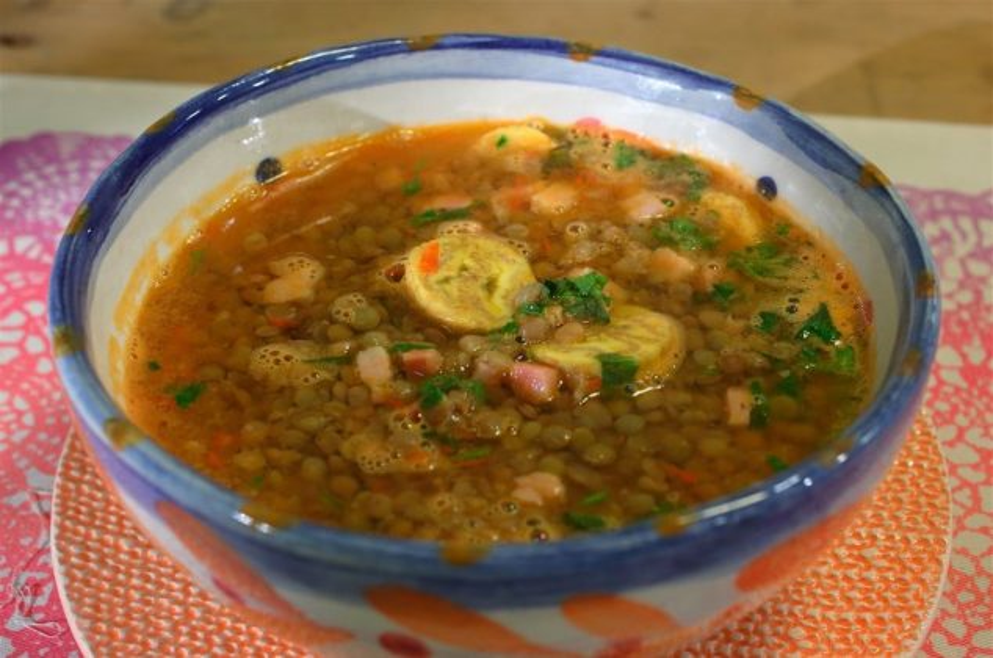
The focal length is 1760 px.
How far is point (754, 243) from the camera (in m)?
0.397
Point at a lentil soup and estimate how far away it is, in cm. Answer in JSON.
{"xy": [495, 332], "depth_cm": 36.7}
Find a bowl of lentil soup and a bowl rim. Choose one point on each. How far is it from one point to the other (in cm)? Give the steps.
Bowl of lentil soup: at (489, 342), depth ≈ 36.3 cm
Bowl rim: at (425, 553), depth ≈ 28.5 cm
Offset across the image ≈ 3.5 cm
Depth offset = 36.3 − 28.5 = 7.8 cm
Total distance = √(offset across the image² + depth offset²) = √(3.5² + 7.8²) = 8.5 cm
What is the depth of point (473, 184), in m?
0.422
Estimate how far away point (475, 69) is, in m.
0.425
